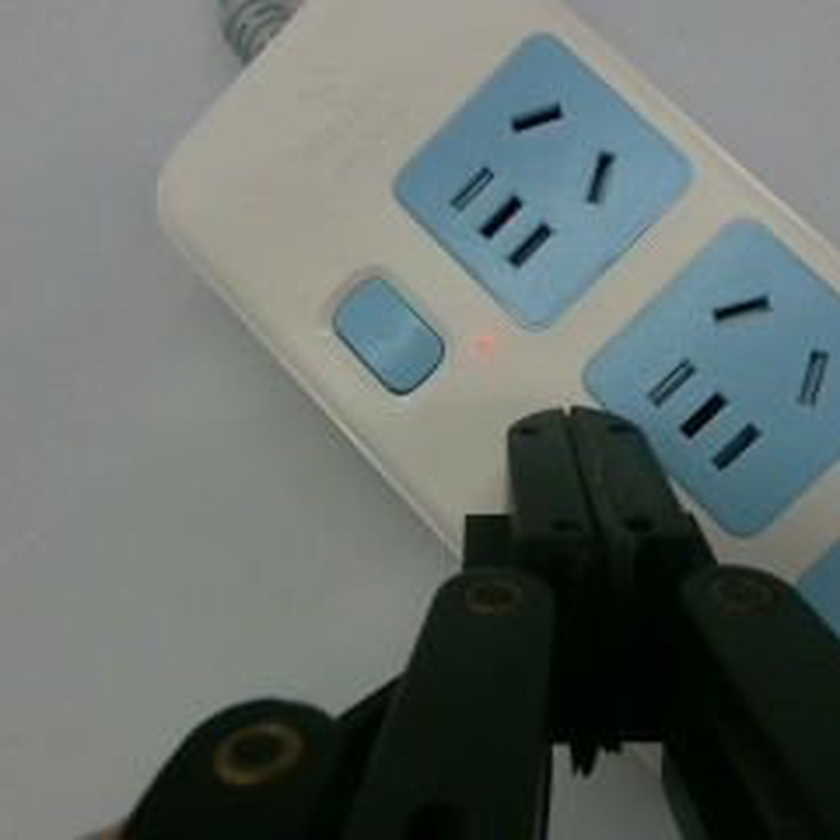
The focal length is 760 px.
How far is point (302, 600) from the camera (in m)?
0.15
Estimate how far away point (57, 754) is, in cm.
15.6
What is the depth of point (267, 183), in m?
0.12
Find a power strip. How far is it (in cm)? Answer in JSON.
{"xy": [477, 236], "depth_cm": 11.6}
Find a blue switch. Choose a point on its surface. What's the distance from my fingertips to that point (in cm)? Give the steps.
Where the fingertips would meet: pixel (572, 471), depth ≈ 11.4 cm
Blue switch: pixel (386, 334), depth ≈ 11.8 cm
Ahead = object depth − fingertip depth = 11.8 − 11.4 = 0.4 cm
Right of the fingertips ≈ -2.8 cm
Down from the fingertips ≈ -2.1 cm
Distance = √(ahead² + right² + down²) = √(0.4² + (-2.8)² + (-2.1)²) = 3.5 cm
